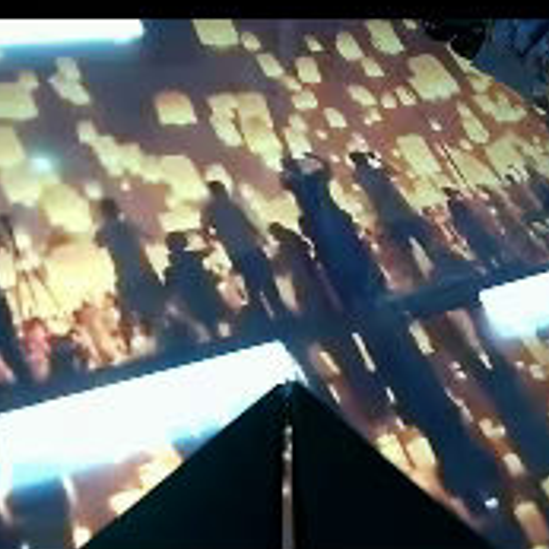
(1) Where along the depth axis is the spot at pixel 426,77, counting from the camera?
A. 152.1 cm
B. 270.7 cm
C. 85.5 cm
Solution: C
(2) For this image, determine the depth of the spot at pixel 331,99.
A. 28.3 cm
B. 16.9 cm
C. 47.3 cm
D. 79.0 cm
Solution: D
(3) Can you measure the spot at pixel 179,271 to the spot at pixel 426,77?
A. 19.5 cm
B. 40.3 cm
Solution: B
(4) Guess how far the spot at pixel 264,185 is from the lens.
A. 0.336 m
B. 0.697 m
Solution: B
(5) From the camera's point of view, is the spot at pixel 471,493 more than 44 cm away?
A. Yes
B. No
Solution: A
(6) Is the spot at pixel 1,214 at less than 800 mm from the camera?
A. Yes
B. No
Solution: A
